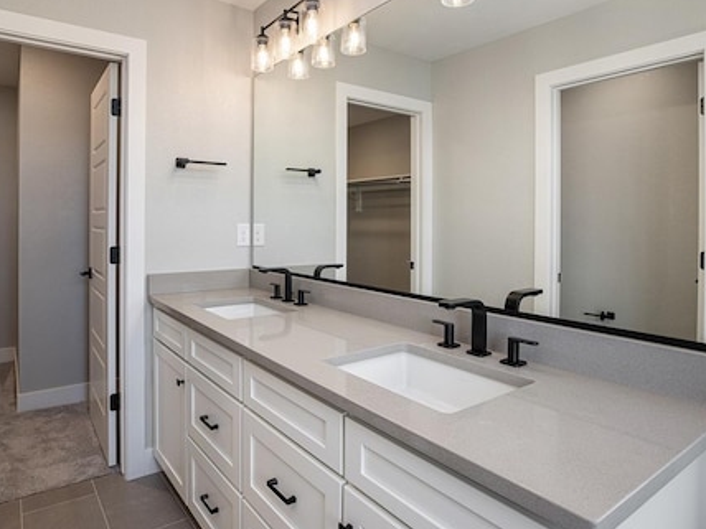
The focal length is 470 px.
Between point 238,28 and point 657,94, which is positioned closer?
point 657,94

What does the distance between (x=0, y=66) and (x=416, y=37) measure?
3.34 metres

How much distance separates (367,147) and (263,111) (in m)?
0.83

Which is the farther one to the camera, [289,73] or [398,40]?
[289,73]

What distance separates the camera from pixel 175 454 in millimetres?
1995

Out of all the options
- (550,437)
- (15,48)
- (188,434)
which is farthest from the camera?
(15,48)

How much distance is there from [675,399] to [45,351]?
132 inches

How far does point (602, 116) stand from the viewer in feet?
4.03

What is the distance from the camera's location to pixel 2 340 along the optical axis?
153 inches

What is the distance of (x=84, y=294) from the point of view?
3142mm

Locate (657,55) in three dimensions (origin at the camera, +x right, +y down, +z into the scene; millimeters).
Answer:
(682, -477, 1093)

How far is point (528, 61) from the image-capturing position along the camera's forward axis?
53.4 inches

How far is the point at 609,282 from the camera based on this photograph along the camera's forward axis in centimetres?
123

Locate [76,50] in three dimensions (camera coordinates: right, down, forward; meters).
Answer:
(-1.28, -0.99, 1.98)

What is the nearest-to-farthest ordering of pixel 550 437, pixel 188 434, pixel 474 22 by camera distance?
1. pixel 550 437
2. pixel 474 22
3. pixel 188 434

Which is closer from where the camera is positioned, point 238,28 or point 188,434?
point 188,434

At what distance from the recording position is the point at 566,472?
2.48ft

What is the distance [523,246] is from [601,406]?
1.68ft

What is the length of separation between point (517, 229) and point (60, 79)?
3.08m

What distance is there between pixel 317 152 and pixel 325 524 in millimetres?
1577

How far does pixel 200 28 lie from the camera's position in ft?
7.51

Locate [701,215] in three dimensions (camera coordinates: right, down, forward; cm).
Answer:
(73, -11, 105)

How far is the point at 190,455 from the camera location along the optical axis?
5.99ft
